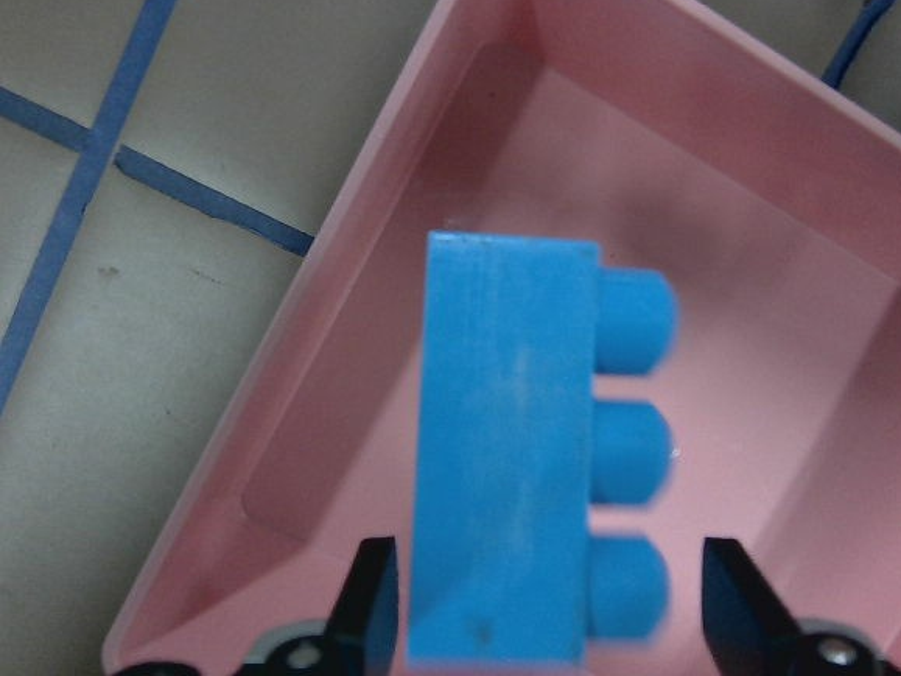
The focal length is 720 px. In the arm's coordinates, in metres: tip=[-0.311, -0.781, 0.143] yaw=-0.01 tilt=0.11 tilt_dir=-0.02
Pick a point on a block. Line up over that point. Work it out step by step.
Block: at (514, 581)
Where the gripper would land: (535, 507)
Gap right in the picture ≈ -0.007 m
Gap up in the picture ≈ -0.019 m
Picture right, in the arm's axes = (cos(yaw), sin(yaw)) = (cos(-0.01), sin(-0.01)) = (1.000, -0.010)
Picture up, in the arm's axes = (-sin(yaw), cos(yaw)) = (0.010, 1.000)
Move = gap right × picture right + gap up × picture up = -0.007 × (1.000, -0.010) + (-0.019) × (0.010, 1.000) = (-0.007, -0.019) m
Target = tip + move = (-0.311, -0.781) + (-0.007, -0.019) = (-0.318, -0.800) m
Distance to move = √((-0.007)² + (-0.019)²) = 0.02025 m
Lined up before the move (within 0.02 m)? 0.02025 ≥ 0.02, so no
